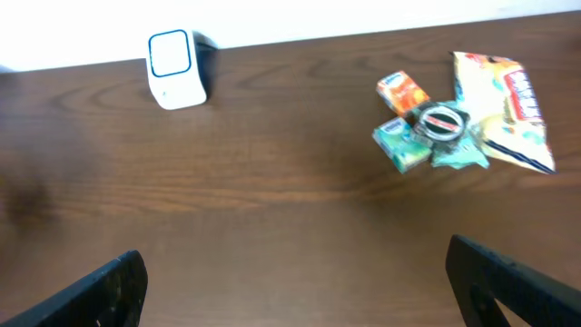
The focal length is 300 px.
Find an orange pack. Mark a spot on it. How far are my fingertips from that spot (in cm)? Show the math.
Where the fingertips would meet: at (287, 270), depth ≈ 9.5 cm
Orange pack: at (402, 94), depth ≈ 48.4 cm
Forward = object depth - fingertip depth = 48.4 - 9.5 = 38.9 cm
Right of the fingertips ≈ 18.9 cm
Down from the fingertips ≈ -14.6 cm
Straight-line distance = sqrt(forward^2 + right^2 + down^2) = sqrt(38.9^2 + 18.9^2 + (-14.6)^2) = 45.6 cm
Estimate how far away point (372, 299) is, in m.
0.376
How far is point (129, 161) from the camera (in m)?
0.512
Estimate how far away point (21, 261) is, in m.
0.448
